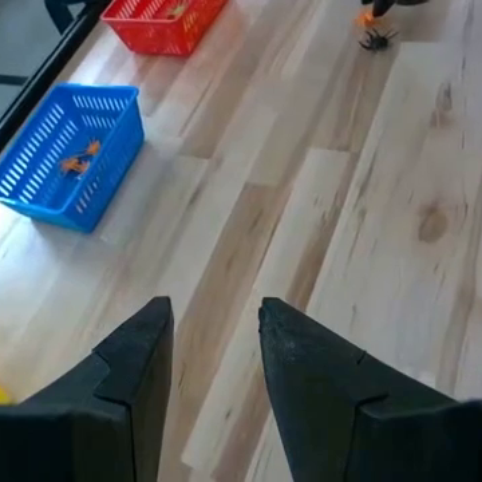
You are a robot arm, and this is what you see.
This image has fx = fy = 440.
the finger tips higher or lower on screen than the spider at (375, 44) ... Lower.
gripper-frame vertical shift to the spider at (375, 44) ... Up: 3.8in.
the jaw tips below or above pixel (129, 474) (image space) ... Above.
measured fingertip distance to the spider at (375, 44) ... 16.7in.
